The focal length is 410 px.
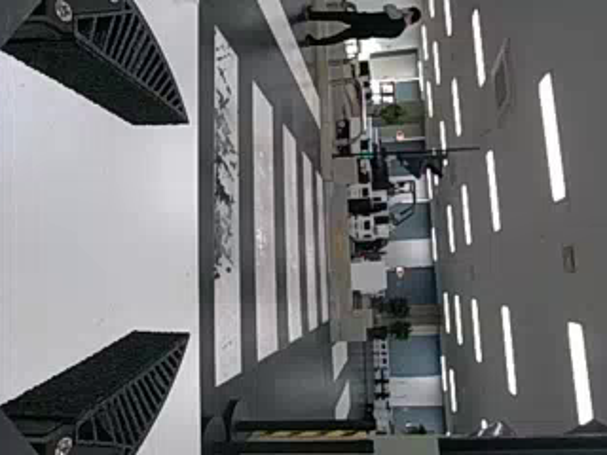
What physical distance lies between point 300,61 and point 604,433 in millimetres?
5136

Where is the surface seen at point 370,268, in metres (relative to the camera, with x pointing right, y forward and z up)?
(1.470, 8.855, -0.883)

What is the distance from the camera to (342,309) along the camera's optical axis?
7.149 m

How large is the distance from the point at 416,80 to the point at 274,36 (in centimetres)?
762.4

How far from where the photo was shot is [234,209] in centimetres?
286.0

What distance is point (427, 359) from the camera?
1230.9cm

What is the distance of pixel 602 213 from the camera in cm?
304.0

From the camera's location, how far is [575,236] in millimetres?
3528

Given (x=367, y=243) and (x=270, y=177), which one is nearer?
(x=270, y=177)

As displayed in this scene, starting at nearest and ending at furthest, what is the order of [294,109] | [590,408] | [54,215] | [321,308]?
[54,215] → [590,408] → [294,109] → [321,308]

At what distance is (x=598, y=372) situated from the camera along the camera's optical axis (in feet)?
10.585

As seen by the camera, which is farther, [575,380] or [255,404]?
[575,380]

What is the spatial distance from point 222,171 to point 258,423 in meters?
1.607

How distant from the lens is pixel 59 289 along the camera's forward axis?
38.7 cm

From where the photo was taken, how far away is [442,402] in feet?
38.966

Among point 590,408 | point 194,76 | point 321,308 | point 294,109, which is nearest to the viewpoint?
point 194,76

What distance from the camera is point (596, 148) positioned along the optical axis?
3080mm

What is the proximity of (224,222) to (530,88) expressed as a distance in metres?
3.844

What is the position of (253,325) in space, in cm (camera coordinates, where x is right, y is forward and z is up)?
(-36.5, 308.6, -72.3)

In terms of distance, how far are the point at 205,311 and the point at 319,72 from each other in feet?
18.015

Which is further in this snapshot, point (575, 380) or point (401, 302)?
point (401, 302)

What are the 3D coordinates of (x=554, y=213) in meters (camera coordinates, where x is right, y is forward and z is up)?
(2.530, 3.947, 0.143)

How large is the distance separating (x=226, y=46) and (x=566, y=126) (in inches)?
119.81
